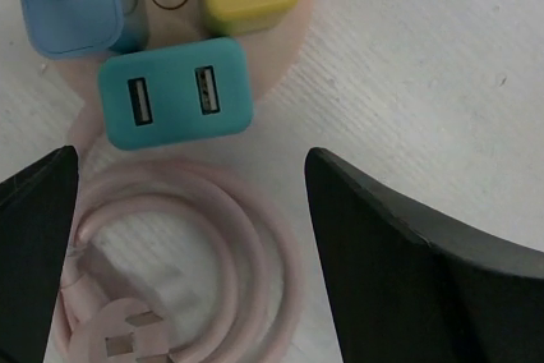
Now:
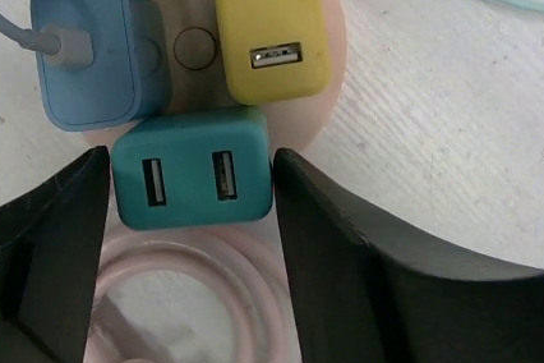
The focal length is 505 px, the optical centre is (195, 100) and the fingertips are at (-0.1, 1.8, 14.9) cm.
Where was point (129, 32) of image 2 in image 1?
out of view
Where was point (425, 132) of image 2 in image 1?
[389, 65]
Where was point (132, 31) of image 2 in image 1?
out of view
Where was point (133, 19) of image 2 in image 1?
out of view
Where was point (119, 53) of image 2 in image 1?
out of view
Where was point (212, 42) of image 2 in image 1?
out of view
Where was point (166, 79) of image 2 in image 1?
[143, 19]
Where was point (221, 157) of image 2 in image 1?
[203, 73]
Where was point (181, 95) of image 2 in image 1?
[158, 34]
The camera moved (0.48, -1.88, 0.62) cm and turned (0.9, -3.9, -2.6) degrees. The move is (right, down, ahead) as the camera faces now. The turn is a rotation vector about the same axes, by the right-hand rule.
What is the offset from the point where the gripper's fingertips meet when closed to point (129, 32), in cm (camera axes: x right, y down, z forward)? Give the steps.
Match in image 1: out of view, so can't triangulate
Depth ≈ 13.0 cm
Right of the camera = (x - centre x) × depth / focal length = (129 - 195) × 13.0 / 505 = -1.7 cm
Down from the camera = (y - centre y) × depth / focal length = (32 - 100) × 13.0 / 505 = -1.8 cm
Offset = (right, down, depth) - fingertips = (-1.7, -1.8, 13.0) - (-0.1, 1.8, 14.9) = (-1.6, -3.6, -1.9) cm
Is that point where the fingertips would close? no
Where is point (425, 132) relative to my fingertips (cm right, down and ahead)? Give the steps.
Match in image 1: (389, 65)
Lens distortion: small
Without the rotation = (389, 65) rotated by (-0.9, 3.9, 2.6) degrees = (431, 82)
Disparity in y = 82 - 132 = -50 px
Pixels from centre = 82 - 100 = -18 px
Depth = (focal length × move down - pixels from centre × move ahead) / disparity = (505 × (-1.88) - (-18) × 0.62) / (-50) = (-949.4 - (-11.16)) / (-50) = -938.24 / (-50) = 18.8 cm
Right of the camera = (x - centre x) × depth / focal length = (425 - 195) × 18.8 / 505 = 8.6 cm
Down from the camera = (y - centre y) × depth / focal length = (132 - 100) × 18.8 / 505 = 1.2 cm
Offset = (right, down, depth) - fingertips = (8.6, 1.2, 18.8) - (-0.1, 1.8, 14.9) = (8.7, -0.6, 3.9) cm
Is that point where the fingertips would close? no
